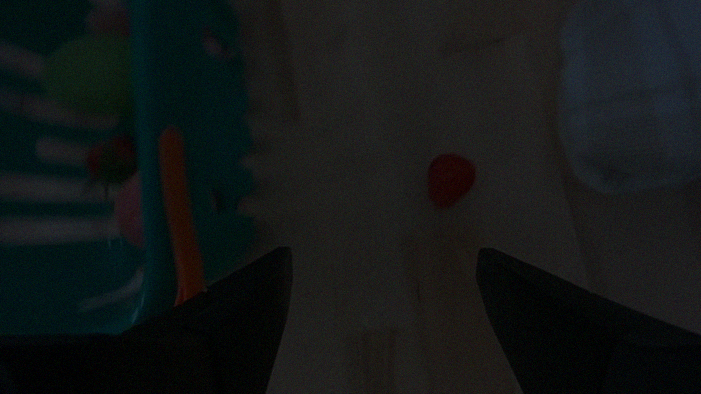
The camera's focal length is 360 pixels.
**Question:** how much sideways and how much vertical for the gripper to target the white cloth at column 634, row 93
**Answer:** Move the gripper 10 centimeters to the right and 5 centimeters up.

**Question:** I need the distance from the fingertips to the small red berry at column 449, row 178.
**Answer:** That's about 9 centimeters.

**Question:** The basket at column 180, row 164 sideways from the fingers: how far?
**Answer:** It's 8 centimeters to the left.

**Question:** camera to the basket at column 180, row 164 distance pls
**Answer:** 14 centimeters from the camera.

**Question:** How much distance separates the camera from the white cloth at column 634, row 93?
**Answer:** I'd say 14 centimeters.

